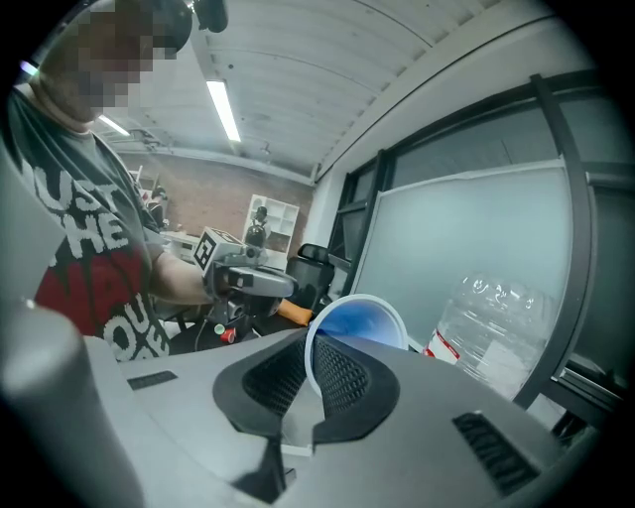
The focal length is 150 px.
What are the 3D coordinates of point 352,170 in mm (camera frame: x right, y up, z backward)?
(599, 1401, -2243)

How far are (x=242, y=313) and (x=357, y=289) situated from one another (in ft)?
5.09

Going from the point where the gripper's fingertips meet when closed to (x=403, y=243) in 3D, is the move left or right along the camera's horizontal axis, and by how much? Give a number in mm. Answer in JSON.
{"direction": "right", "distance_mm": 739}

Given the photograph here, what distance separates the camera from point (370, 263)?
1.53 m

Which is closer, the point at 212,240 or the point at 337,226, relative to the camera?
the point at 212,240

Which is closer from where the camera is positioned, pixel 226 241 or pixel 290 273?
pixel 226 241

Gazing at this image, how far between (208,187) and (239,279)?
3570 mm

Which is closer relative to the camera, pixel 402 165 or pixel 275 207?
pixel 402 165

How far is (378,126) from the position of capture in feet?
3.85

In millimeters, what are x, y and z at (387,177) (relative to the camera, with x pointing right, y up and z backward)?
(825, 907, -1532)

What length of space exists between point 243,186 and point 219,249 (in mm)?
3308

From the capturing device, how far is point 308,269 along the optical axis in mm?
1533

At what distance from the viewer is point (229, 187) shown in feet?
9.03

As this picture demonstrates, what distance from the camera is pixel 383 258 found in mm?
1357

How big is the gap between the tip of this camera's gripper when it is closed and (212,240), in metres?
0.20

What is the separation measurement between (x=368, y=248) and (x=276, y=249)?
216.6 cm

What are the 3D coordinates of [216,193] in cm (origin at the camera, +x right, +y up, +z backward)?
(-210.3, 129.1, -269.8)

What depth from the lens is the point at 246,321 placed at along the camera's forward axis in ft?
3.48

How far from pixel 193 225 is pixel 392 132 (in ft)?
12.26

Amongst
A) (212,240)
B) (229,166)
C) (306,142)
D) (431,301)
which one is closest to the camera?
(212,240)

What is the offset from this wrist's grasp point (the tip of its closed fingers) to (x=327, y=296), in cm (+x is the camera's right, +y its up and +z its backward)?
(19.9, -63.6, -233.8)

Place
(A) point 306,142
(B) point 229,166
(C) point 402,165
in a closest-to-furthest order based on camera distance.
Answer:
(C) point 402,165 → (A) point 306,142 → (B) point 229,166

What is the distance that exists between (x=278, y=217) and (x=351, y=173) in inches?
66.09

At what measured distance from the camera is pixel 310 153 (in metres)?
2.48

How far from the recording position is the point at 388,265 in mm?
1278

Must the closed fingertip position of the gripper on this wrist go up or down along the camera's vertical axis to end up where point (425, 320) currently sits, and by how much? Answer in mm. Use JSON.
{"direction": "down", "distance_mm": 389}

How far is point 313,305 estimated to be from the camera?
4.748ft
